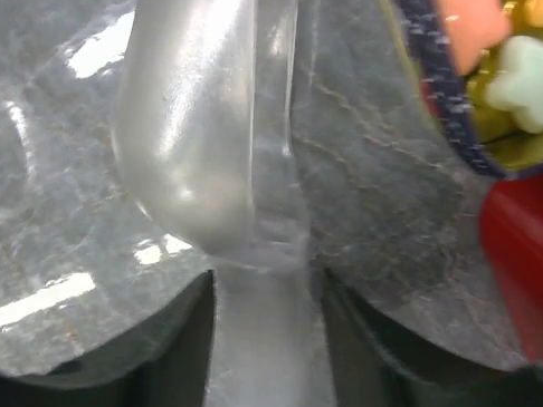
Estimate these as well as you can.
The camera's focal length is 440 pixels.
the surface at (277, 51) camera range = 134 mm.
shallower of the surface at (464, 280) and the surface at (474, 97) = The surface at (474, 97).
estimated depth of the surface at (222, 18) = 128 mm.
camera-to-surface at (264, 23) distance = 132 mm.
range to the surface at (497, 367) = 149 mm.
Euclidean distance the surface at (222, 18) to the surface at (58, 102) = 65 mm.
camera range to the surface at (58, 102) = 150 mm.
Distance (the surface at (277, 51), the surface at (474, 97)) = 57 mm.
